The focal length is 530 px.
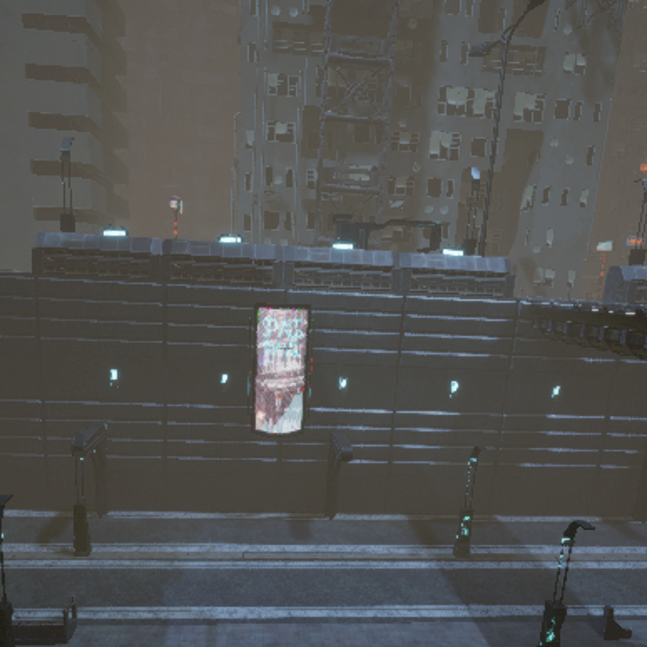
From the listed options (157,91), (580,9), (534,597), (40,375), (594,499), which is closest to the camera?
(534,597)

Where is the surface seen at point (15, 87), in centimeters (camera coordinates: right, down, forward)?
(-2075, -1544, 3786)

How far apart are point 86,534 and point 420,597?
14.6 metres

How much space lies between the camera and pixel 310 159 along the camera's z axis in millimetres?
40792

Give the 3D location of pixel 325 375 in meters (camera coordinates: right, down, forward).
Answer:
(0.04, 2.87, 27.76)

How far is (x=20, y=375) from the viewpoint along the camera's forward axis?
25808mm

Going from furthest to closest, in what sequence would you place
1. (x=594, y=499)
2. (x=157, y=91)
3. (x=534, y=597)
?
1. (x=157, y=91)
2. (x=594, y=499)
3. (x=534, y=597)

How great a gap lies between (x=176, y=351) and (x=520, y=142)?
34051 millimetres

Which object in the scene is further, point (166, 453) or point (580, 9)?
point (580, 9)

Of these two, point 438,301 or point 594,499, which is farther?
point 594,499

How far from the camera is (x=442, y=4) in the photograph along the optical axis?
4123 centimetres

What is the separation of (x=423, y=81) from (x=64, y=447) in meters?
34.4

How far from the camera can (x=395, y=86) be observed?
41.2 meters

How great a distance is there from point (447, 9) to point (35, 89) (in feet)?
94.3

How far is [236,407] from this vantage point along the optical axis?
1068 inches

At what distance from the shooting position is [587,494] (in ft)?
99.2

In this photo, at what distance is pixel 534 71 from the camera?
139 ft

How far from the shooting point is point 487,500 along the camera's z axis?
29487 millimetres

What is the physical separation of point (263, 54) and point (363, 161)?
32.6 ft

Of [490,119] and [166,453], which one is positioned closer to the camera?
[166,453]

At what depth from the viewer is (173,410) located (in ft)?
87.5

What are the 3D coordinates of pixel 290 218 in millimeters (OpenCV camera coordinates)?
(-2573, -7401, 41022)

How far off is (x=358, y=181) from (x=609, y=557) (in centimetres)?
2749
